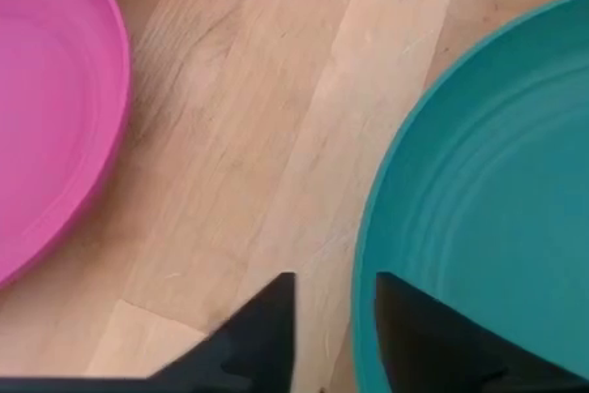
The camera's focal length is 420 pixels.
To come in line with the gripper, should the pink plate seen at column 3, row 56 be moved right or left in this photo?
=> right
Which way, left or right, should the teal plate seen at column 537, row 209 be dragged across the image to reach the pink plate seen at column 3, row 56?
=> left
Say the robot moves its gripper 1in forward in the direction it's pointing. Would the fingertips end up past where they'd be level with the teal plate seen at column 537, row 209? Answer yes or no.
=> no
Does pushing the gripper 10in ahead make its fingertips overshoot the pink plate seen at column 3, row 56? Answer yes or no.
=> yes
